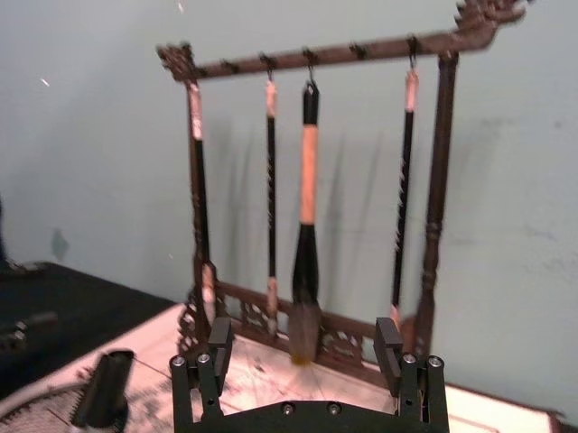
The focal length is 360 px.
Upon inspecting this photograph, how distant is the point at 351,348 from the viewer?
331 mm

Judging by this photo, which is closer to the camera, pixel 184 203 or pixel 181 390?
pixel 181 390

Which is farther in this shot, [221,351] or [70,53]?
[70,53]

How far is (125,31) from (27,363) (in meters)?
0.478

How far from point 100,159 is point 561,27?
64.6cm

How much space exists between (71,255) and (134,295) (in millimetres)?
221

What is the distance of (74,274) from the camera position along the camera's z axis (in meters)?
0.709

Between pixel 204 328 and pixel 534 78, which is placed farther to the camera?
pixel 204 328

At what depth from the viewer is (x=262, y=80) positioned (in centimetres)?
44.1

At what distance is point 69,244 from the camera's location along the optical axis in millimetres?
724

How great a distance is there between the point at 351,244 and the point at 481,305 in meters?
0.151

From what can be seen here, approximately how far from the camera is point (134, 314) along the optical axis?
1.807 feet

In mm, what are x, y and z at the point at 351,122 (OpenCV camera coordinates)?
(73, -106, 398)

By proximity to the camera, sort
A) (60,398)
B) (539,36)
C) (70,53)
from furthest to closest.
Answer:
(70,53) → (60,398) → (539,36)

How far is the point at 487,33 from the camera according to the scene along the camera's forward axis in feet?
0.701

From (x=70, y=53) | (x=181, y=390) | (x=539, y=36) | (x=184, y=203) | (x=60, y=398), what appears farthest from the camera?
(x=70, y=53)

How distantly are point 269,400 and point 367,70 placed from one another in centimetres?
36.4

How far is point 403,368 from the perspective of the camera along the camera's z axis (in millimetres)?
134

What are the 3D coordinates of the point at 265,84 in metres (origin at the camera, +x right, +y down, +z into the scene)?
(-0.027, -0.164, 0.440)

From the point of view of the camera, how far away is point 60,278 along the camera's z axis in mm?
690

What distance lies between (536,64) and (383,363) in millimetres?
308

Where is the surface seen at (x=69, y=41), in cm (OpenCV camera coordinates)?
(-37.0, -29.8, 59.8)

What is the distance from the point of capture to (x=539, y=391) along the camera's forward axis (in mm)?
354
